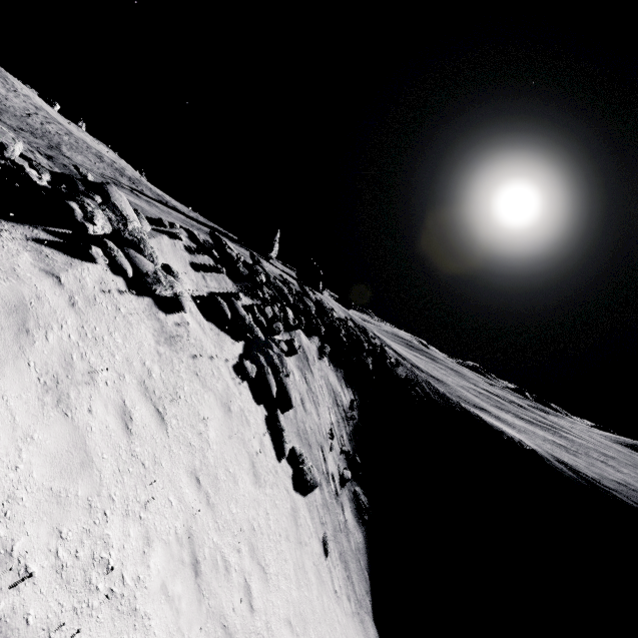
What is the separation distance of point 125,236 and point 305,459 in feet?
36.6

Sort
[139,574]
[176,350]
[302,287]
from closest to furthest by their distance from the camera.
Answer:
[139,574]
[176,350]
[302,287]

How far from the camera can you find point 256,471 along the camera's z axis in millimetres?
10386

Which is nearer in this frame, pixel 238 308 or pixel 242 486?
pixel 242 486

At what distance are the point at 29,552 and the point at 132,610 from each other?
187 centimetres

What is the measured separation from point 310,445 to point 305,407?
2.03m

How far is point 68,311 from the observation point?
5.93 meters

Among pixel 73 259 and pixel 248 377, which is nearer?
pixel 73 259

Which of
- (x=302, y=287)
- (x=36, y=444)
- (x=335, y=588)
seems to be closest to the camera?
(x=36, y=444)

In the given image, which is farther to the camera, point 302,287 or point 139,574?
point 302,287

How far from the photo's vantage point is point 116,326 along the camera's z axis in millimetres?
7086

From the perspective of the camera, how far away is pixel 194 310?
11226mm

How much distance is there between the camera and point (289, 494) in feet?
39.5

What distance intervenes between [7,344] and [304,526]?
37.5 feet

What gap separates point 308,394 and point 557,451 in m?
64.3

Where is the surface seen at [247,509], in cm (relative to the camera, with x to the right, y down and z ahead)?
(-202, 537, 903)

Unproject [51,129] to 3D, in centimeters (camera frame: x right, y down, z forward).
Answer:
(-3370, -2377, 4029)

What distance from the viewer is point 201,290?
13.0 metres

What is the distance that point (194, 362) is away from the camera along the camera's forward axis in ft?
31.2

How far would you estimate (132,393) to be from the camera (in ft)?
21.8

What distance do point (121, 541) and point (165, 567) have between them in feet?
3.67

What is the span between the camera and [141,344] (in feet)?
25.2

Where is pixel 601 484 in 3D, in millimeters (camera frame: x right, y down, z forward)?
(43596, 25601, 49583)
